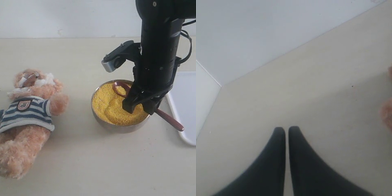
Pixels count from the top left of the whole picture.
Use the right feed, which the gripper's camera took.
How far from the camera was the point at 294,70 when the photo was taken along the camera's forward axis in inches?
20.73

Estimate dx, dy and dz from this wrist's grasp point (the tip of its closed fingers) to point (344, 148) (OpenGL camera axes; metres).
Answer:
(0.075, -0.046, -0.174)

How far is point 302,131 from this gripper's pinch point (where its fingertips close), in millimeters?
238

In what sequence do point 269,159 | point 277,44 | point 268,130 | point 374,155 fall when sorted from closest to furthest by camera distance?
point 269,159
point 374,155
point 268,130
point 277,44

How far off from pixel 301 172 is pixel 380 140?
0.773 feet

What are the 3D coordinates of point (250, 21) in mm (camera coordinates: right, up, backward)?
(-120, 212, -545)

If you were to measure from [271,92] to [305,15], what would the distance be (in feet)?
0.75

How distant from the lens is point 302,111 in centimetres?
39.4

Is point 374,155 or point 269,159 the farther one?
point 374,155

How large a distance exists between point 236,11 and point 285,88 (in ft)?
0.82

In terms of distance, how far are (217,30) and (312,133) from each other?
0.41 m

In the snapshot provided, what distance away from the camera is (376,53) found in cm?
41.3

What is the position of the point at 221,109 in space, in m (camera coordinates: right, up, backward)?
(-0.207, -0.032, -0.569)

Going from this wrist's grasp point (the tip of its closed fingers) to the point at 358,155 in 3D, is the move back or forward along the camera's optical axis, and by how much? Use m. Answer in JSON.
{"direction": "forward", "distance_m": 0.157}

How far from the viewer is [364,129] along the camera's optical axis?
301mm

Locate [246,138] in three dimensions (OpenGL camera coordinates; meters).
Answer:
(-0.097, -0.085, -0.416)

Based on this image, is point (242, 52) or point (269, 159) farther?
point (242, 52)

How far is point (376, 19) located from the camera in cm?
51.2

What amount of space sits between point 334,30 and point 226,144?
42.0 centimetres

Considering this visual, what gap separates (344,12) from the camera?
0.54 m

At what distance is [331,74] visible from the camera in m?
0.43

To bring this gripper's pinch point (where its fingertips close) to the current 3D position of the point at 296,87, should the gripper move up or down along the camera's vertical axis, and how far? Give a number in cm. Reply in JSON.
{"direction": "up", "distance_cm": 5.0}

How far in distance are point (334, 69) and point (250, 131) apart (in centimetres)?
22.7

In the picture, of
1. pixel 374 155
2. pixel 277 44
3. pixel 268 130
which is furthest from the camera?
pixel 277 44

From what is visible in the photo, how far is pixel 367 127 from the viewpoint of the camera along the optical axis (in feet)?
0.99

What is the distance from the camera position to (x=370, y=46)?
1.448 feet

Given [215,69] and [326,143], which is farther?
[215,69]
